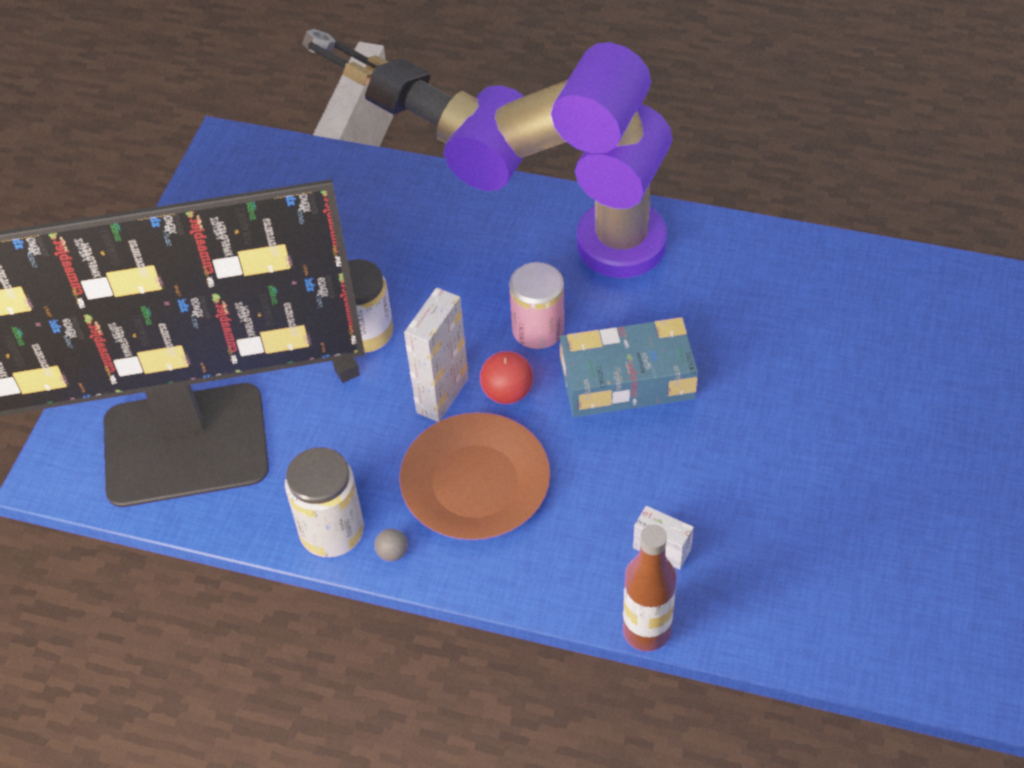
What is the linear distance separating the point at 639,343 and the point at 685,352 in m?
0.064

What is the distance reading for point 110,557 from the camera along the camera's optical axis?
3052mm

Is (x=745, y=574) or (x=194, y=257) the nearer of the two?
(x=194, y=257)

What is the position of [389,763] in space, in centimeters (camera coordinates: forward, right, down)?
(277.8, -22.1, 68.3)

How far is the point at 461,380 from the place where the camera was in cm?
214.5

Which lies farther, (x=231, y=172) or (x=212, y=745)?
(x=212, y=745)

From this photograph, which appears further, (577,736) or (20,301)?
(577,736)

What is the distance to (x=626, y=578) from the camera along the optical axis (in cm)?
181.5

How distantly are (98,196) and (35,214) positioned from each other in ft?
0.490

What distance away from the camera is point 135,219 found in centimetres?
175.1

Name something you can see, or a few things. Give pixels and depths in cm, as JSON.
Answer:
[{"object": "monitor", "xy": [176, 327], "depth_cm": 191.2}, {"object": "bottle", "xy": [649, 593], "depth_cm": 179.6}]

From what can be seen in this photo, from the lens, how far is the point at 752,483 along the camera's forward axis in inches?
80.69

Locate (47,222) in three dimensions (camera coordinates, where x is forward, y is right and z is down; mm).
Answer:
(3586, -1079, -375)

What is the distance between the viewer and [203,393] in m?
2.158

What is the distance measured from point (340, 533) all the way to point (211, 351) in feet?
0.930

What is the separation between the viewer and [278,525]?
2.039m

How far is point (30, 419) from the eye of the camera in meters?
3.256

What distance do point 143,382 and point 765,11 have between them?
2.425 metres
